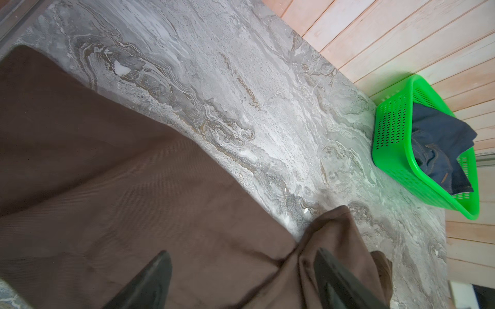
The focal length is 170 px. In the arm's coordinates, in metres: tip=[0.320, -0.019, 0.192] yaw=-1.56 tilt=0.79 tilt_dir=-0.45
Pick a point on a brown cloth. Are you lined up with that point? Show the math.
Brown cloth: at (114, 191)
Spot straight below the gripper: (189, 223)
Gap right in the picture ≈ -0.093 m
Gap up in the picture ≈ 0.041 m
Picture right, in the arm's axes = (cos(yaw), sin(yaw)) = (cos(-1.56), sin(-1.56)) = (0.011, -1.000)
Picture up, in the arm's axes = (-sin(yaw), cos(yaw)) = (1.000, 0.011)
Move = gap right × picture right + gap up × picture up = -0.093 × (0.011, -1.000) + 0.041 × (1.000, 0.011) = (0.040, 0.093) m
New position = tip + move = (0.320, -0.019) + (0.040, 0.093) = (0.360, 0.074) m
Length of the move = √(0.040² + 0.093²) = 0.101 m
Lined up (within 0.02 m)? 0.101 ≥ 0.02, so no
